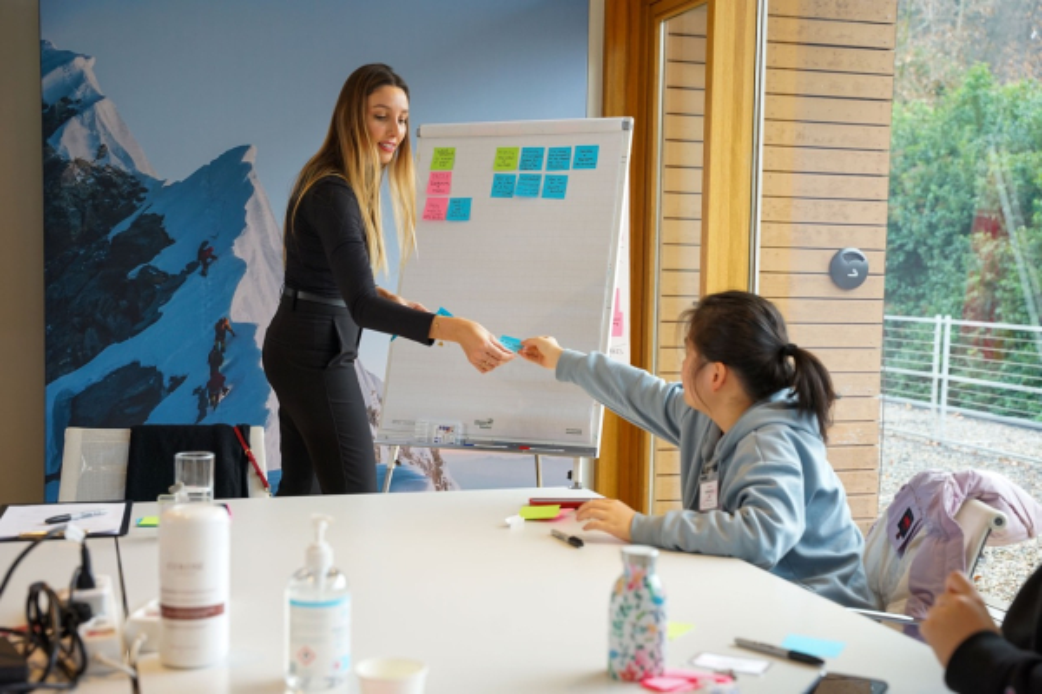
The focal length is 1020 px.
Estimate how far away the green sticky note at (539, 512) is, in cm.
211.3
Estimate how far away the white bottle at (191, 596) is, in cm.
120.9
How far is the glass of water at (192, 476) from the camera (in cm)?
178.7
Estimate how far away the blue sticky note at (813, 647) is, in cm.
136.7
